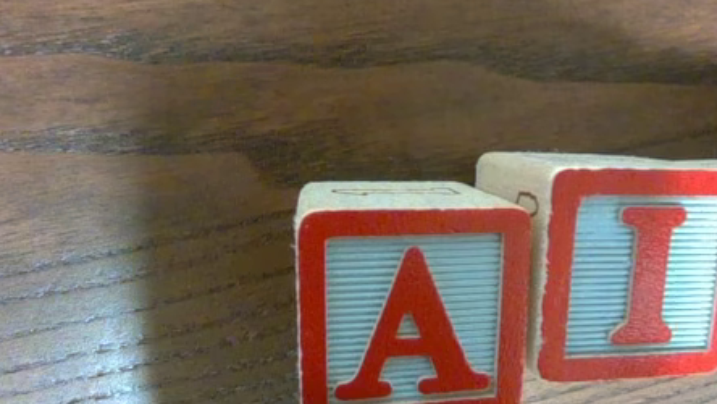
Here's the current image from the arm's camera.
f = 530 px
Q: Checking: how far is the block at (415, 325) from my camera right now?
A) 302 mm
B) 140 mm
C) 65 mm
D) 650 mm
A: C
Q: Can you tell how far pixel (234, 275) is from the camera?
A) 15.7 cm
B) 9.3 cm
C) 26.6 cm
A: B
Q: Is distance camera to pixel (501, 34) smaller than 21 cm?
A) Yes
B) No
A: A
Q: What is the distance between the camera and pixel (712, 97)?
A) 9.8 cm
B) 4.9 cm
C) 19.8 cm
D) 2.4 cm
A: A
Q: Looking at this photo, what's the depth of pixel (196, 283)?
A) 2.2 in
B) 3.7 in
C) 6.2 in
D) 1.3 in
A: B
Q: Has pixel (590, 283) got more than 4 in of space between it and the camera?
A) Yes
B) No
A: B
